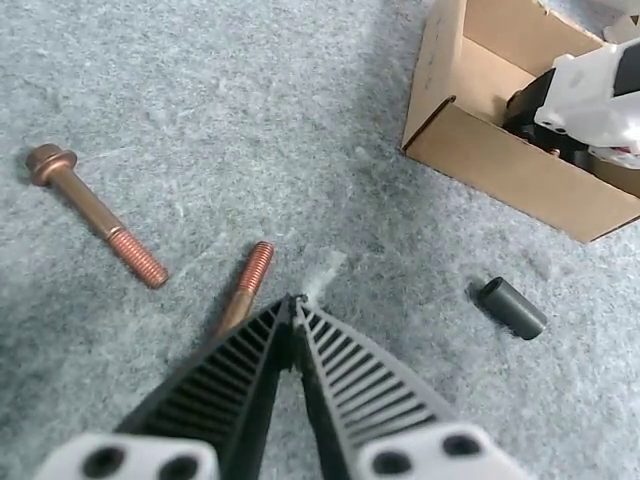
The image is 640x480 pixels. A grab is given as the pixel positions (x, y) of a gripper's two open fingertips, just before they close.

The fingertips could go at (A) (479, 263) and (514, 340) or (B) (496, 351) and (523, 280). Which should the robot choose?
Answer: B

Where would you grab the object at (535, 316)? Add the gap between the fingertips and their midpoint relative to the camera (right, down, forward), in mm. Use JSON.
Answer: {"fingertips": [[495, 335], [519, 288]], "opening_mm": 38, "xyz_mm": [104, 40, 252]}

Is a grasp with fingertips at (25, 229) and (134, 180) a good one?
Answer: Yes

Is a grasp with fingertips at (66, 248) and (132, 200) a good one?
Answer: Yes

